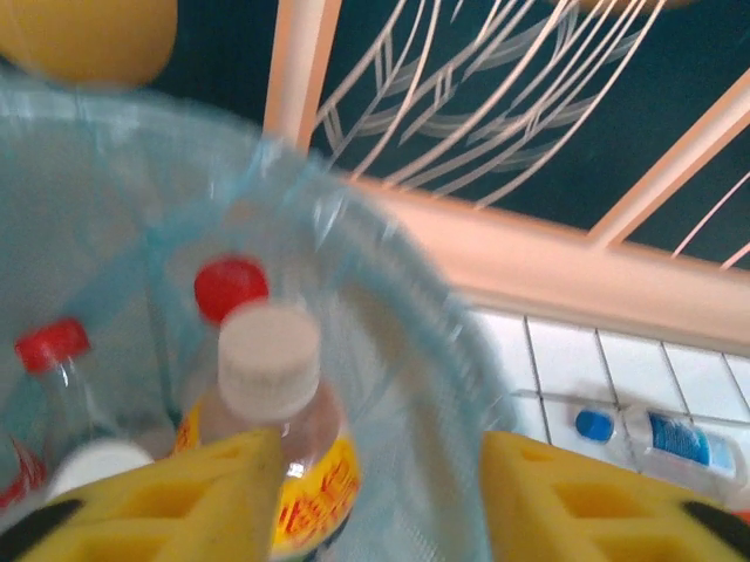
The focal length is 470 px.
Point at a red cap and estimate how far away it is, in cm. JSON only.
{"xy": [61, 340], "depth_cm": 23.2}
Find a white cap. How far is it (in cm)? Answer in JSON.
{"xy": [270, 340], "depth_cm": 13.5}
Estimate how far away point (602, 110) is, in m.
0.38
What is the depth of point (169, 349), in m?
0.26
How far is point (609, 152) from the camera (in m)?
0.41
